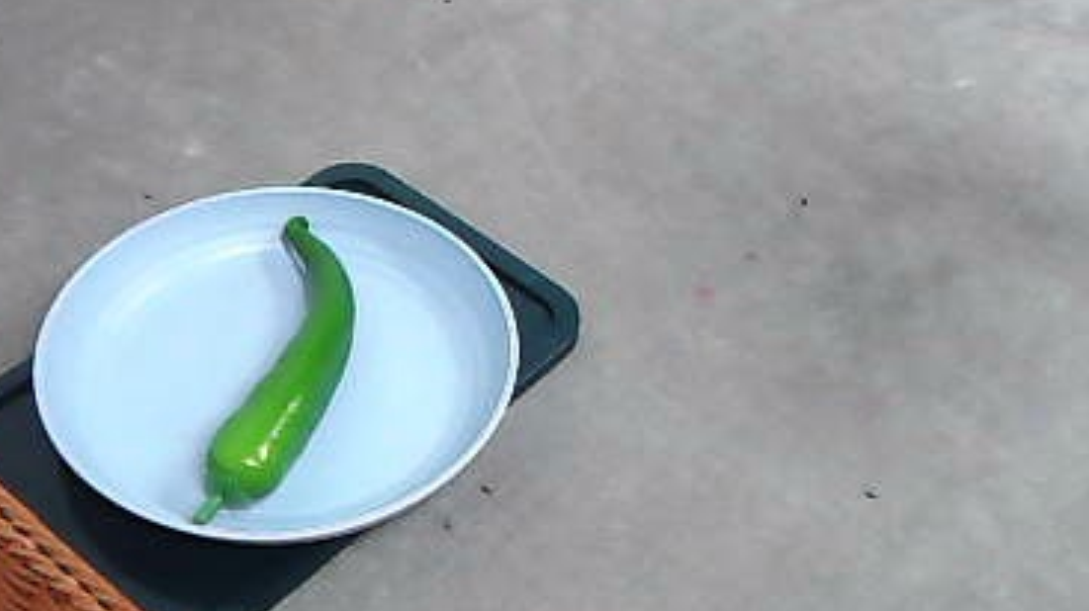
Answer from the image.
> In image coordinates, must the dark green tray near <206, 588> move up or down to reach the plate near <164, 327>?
up
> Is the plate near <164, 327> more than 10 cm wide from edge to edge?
yes
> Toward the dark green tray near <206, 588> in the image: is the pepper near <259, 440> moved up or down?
down
